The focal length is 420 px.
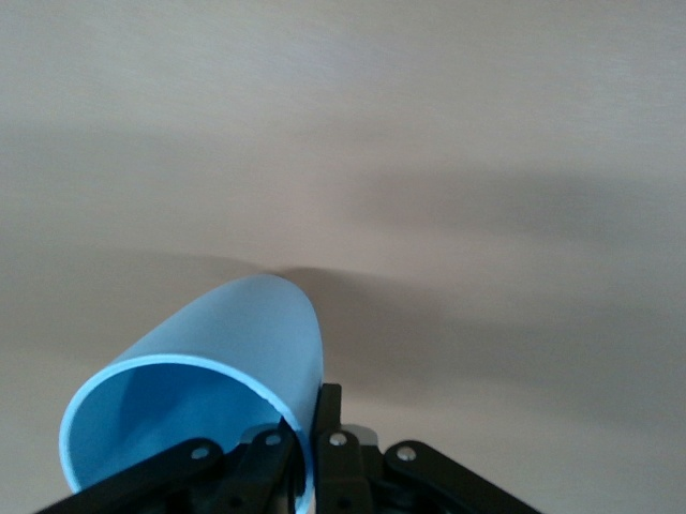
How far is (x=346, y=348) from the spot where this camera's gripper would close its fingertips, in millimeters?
85

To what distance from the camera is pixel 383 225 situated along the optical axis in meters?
0.222

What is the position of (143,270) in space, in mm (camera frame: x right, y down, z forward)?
(-120, 7, 245)

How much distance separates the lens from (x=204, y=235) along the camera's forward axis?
23.3cm

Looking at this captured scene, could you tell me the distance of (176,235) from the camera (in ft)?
0.771

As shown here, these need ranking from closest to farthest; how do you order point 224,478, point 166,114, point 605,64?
point 224,478 → point 605,64 → point 166,114

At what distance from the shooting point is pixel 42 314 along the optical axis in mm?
261

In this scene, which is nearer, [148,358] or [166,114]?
[148,358]

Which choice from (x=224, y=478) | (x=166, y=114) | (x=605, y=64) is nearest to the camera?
(x=224, y=478)

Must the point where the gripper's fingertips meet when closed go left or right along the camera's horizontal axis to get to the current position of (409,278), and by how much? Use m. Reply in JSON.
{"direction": "right", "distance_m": 0.046}

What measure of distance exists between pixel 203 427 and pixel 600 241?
212 mm

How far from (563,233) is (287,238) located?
0.145 metres

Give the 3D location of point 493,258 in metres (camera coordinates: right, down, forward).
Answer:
(0.079, 0.000, 0.221)

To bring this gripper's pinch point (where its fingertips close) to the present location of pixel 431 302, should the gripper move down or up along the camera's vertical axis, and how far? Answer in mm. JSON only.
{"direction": "up", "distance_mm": 35}

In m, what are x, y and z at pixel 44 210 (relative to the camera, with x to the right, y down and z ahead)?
(-0.174, -0.028, 0.238)

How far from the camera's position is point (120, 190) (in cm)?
23.0

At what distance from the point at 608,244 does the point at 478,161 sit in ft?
0.266

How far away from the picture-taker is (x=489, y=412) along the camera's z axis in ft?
0.828

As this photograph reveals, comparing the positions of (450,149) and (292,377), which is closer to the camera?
(292,377)

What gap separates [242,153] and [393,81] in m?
0.085

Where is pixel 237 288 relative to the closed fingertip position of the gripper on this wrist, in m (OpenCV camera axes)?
(-0.036, -0.047, 0.015)

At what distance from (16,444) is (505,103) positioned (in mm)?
393

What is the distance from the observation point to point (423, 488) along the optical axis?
0.097 metres

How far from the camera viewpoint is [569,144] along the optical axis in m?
0.199

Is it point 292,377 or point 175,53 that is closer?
point 292,377

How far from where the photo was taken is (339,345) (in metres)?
0.248

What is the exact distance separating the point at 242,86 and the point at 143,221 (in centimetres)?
9.5
